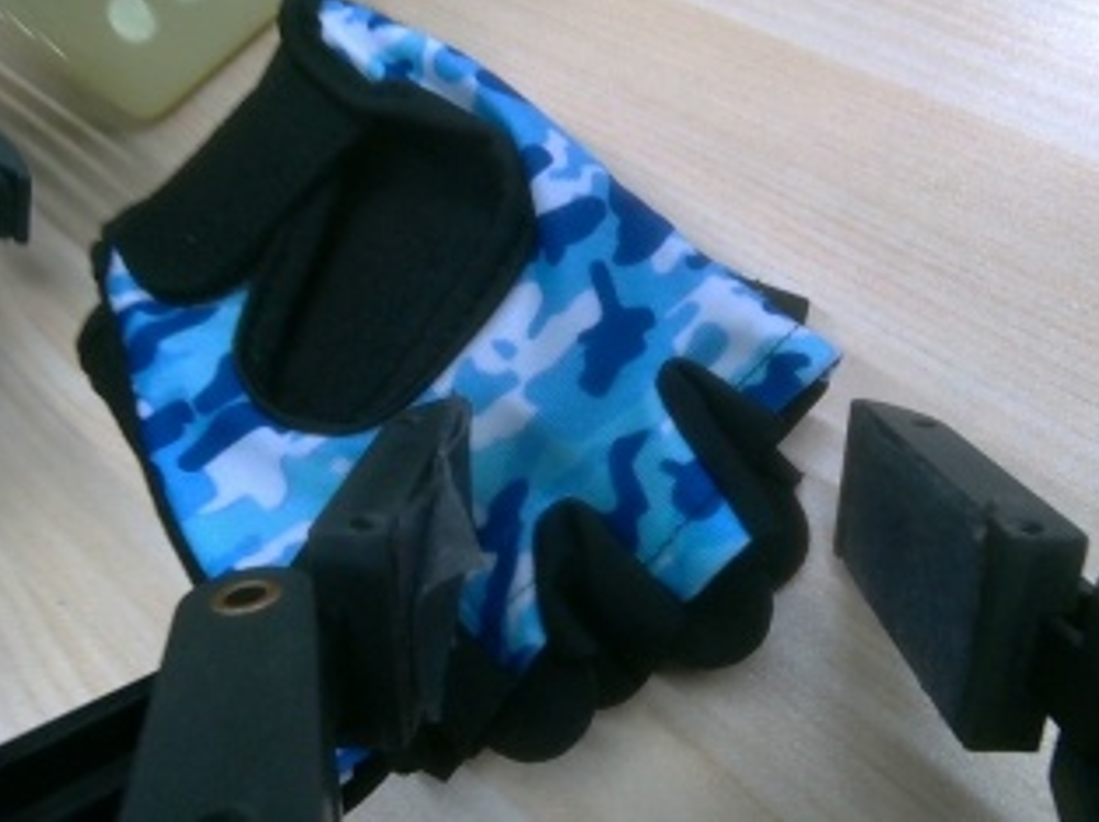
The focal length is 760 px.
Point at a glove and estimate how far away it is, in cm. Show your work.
Location: (390, 257)
Edges: (159, 190), (747, 653)
Apparent size = √((747 - 159)² + (653 - 190)²) = 748 px
Physical size ≈ 12.0 cm
Distance = focal length × physical size / apparent size = 760 × 12.0 / 748 = 12.2 cm
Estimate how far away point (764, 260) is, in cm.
13.5
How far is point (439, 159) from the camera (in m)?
0.12
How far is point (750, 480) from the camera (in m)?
0.10
